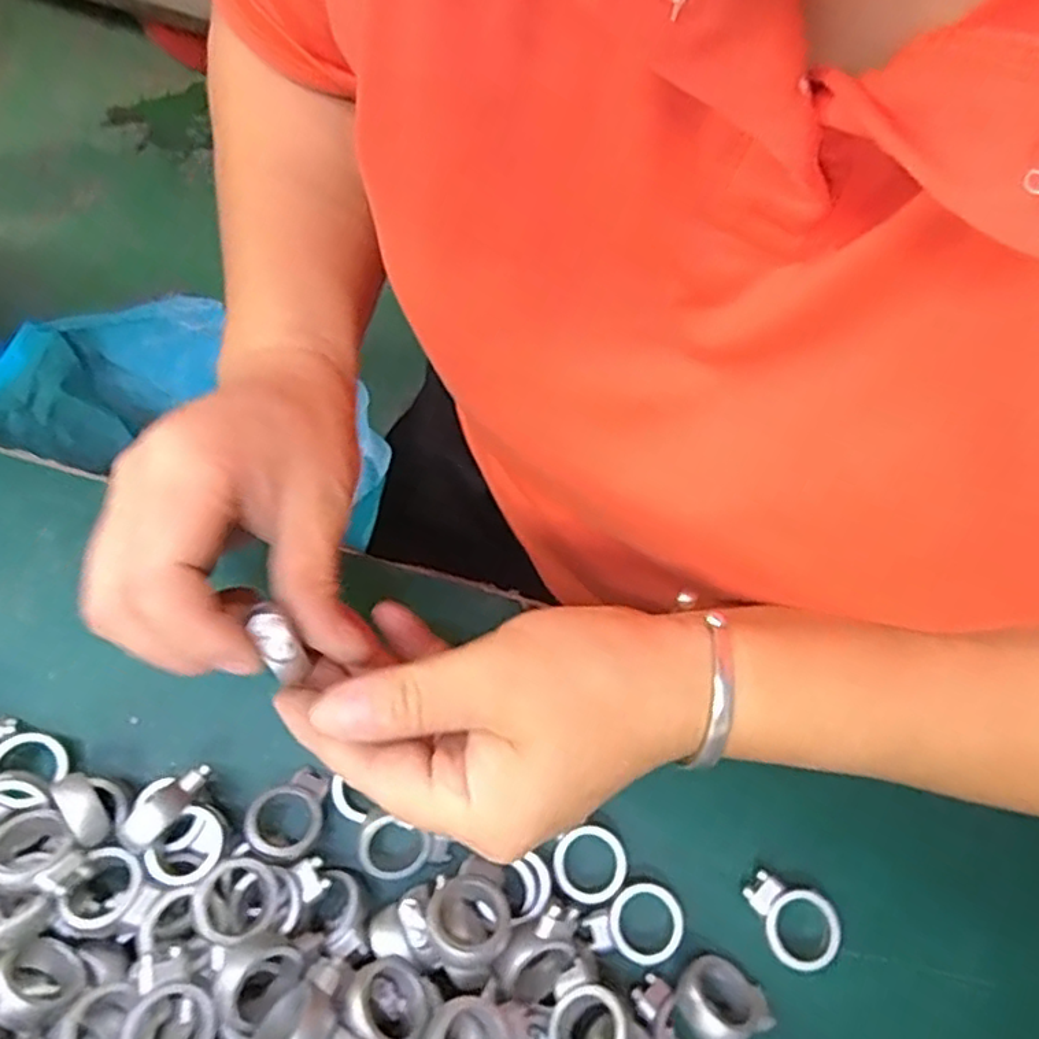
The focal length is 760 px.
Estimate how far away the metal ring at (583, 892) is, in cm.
27.7
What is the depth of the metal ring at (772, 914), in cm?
27.2
